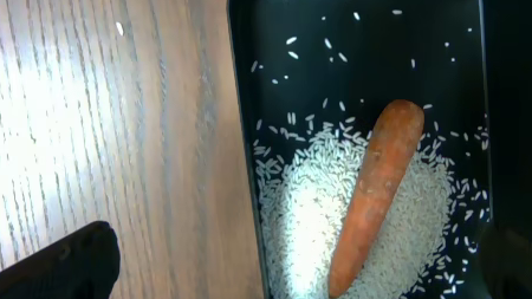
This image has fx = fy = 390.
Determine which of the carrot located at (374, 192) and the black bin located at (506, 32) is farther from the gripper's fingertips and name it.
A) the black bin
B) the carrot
A
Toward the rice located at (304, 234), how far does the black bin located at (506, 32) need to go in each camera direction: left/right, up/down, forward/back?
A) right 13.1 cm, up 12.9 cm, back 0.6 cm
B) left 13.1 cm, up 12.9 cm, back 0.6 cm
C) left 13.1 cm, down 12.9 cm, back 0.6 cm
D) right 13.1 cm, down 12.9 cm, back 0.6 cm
C
